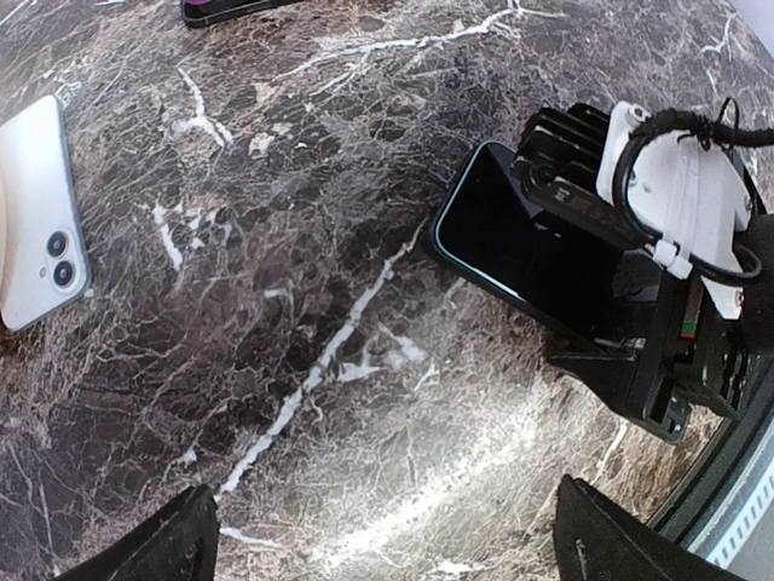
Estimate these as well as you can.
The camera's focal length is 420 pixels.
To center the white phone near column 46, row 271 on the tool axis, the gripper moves 18.6 centimetres left and 2.4 centimetres up.
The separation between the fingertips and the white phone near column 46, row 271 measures 21.5 centimetres.
